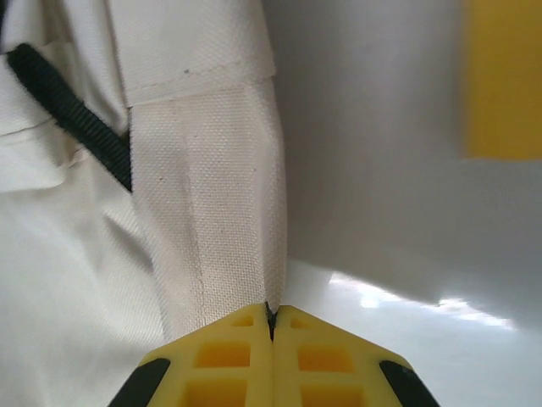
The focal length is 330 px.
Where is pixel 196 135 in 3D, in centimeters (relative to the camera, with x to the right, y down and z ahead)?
(-2.0, -1.9, 9.1)

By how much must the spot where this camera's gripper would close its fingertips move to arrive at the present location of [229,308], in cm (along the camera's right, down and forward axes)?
(-1.3, -0.2, 0.5)

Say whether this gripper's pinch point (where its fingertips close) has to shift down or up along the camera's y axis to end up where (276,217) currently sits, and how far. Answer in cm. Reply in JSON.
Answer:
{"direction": "up", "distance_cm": 3.0}

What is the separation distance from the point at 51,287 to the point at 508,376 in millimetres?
183

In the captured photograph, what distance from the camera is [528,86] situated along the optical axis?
0.062 meters

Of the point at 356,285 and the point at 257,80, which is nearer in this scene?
the point at 257,80

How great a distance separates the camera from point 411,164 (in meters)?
0.087

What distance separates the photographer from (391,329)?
4.10 inches

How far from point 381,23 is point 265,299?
0.252 ft

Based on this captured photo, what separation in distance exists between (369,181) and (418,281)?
3.3 centimetres

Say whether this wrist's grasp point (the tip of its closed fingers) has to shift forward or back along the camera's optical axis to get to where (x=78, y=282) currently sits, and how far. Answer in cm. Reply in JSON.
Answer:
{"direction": "forward", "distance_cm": 5.3}

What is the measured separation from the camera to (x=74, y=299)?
0.153 meters

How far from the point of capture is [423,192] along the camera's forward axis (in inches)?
3.46

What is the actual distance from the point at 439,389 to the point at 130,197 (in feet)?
0.390

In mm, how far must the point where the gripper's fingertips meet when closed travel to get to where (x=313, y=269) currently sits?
24

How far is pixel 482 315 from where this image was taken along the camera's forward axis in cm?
9.1

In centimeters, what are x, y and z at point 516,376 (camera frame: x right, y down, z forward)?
(6.8, 4.8, 9.1)

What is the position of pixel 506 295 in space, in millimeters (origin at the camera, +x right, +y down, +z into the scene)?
(62, 24, 86)

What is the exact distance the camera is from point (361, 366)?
6.1 centimetres

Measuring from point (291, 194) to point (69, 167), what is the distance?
0.266 ft

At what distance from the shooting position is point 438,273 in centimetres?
9.2

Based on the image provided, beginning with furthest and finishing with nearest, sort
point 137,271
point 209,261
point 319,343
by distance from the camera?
point 137,271 → point 209,261 → point 319,343

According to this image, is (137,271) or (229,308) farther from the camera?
(137,271)

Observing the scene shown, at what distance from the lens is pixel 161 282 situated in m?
0.108

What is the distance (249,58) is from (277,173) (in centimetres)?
2.9

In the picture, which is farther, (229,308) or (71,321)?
(71,321)

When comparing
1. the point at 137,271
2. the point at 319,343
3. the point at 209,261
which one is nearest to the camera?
the point at 319,343
